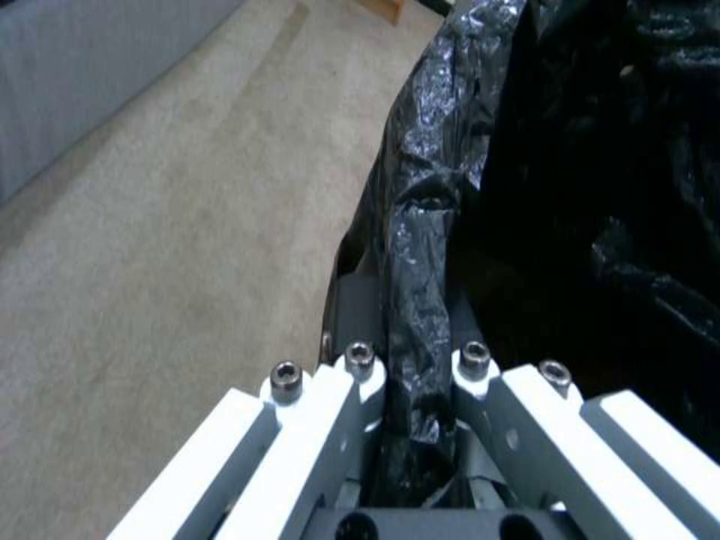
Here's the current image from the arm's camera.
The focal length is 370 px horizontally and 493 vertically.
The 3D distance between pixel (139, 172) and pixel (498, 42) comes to 62.6 cm.
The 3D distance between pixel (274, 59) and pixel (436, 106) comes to 91.0 cm.
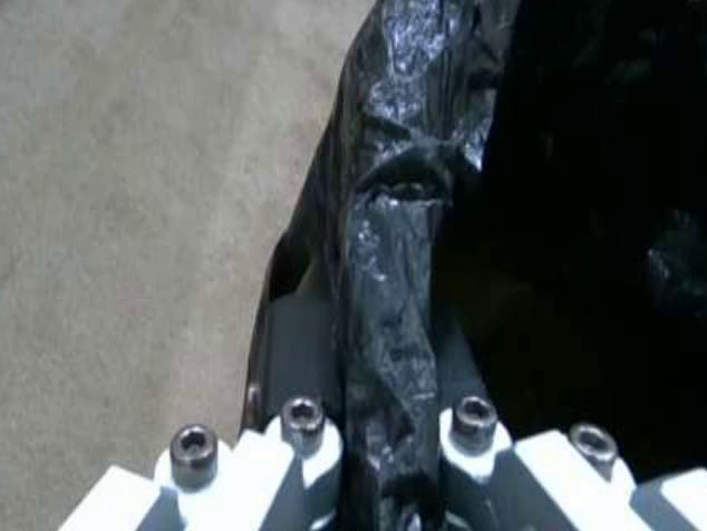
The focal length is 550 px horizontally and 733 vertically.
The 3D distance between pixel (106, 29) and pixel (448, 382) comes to 77.7 cm.
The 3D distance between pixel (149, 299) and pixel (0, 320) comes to 13.9 cm.
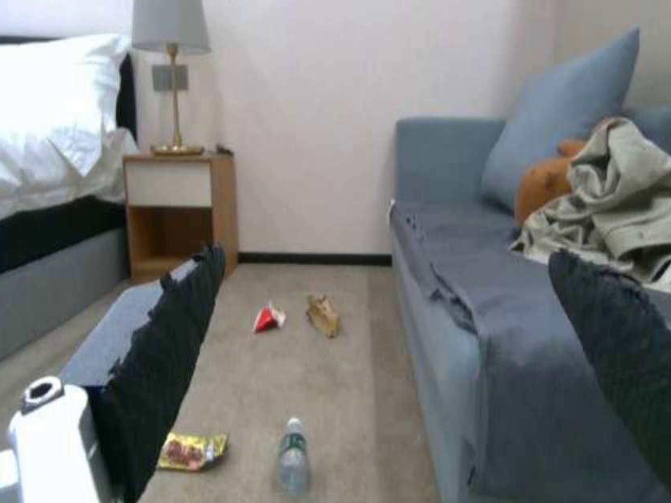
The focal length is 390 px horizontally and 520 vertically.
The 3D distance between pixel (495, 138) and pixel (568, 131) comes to 61.6 cm.
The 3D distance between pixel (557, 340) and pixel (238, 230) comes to 179.3 cm.
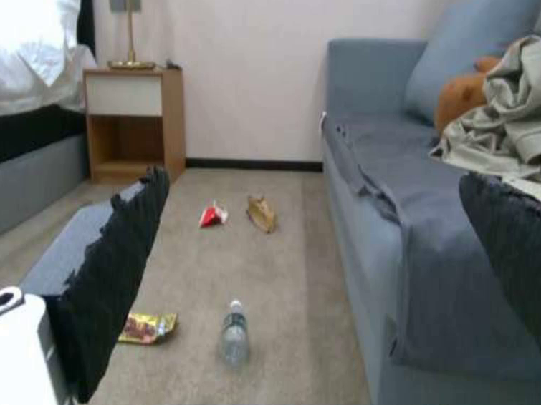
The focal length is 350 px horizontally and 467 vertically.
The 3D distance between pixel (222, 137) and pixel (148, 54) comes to 55.2 cm.
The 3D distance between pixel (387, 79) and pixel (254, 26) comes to 76.3 cm.
